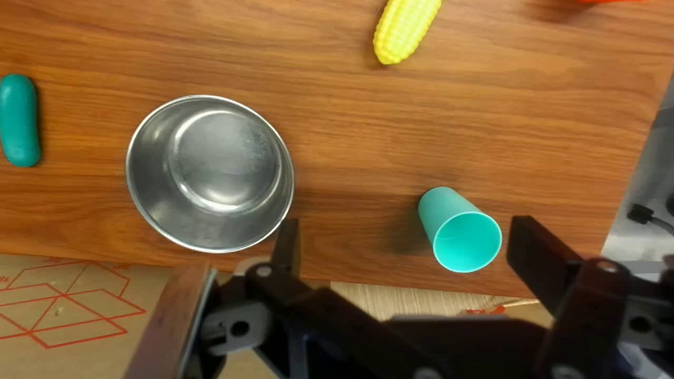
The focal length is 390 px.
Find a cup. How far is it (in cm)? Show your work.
Pixel: (464, 235)
Endpoints: (418, 205), (491, 260)
Size in pixels = √((491 - 418)² + (260 - 205)²) = 91 px
True size ≈ 7.6 cm
Distance = focal length × true size / size in pixels = 390 × 7.6 / 91 = 32.6 cm
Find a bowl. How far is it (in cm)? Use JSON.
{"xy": [211, 177], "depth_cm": 33.3}
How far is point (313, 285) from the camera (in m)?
0.385
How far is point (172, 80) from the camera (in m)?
0.306
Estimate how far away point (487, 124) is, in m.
0.332
